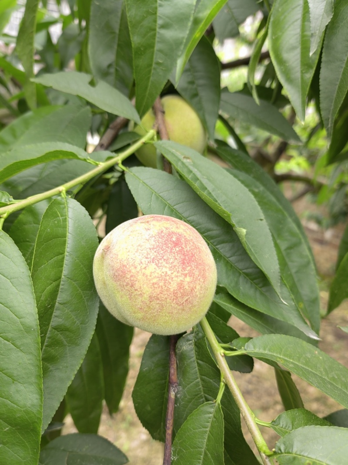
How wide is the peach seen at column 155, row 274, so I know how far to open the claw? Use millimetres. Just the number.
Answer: 62
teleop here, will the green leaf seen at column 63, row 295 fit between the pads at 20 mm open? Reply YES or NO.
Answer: NO
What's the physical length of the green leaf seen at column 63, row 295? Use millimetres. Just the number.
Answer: 119
